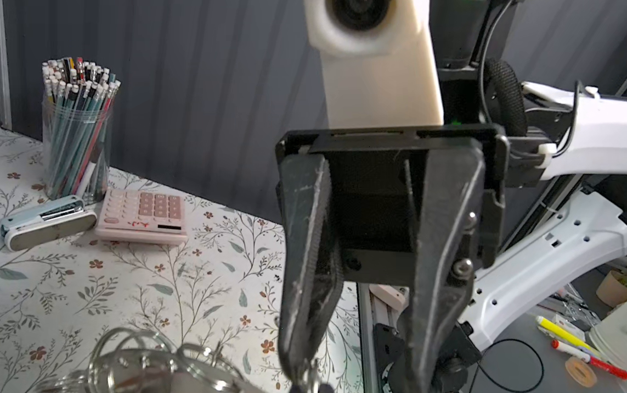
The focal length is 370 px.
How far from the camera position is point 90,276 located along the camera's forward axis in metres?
0.472

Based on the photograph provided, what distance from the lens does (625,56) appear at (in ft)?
1.896

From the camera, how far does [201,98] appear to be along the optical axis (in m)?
0.645

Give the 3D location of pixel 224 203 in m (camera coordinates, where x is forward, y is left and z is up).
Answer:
(0.747, 0.182, -0.015)

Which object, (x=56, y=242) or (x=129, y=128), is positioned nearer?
(x=56, y=242)

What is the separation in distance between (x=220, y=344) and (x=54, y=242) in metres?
0.261

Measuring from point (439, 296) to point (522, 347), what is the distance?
2.268ft

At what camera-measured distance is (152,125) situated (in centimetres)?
67.4

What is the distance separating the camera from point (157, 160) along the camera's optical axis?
70.8cm

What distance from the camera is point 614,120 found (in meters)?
0.283

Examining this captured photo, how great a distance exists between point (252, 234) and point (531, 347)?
0.535 m

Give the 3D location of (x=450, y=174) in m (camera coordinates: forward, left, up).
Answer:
(0.136, -0.050, 0.007)

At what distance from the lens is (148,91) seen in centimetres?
64.4

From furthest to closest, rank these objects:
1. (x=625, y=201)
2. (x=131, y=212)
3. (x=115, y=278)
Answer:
(x=131, y=212) → (x=115, y=278) → (x=625, y=201)

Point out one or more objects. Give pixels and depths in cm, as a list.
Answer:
- pink calculator (144,213): 56.1 cm
- stapler (46,221): 48.1 cm
- pencil cup (75,134): 50.2 cm

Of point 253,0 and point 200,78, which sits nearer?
point 253,0

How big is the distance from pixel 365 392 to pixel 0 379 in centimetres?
40.2

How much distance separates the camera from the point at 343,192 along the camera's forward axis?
0.553ft
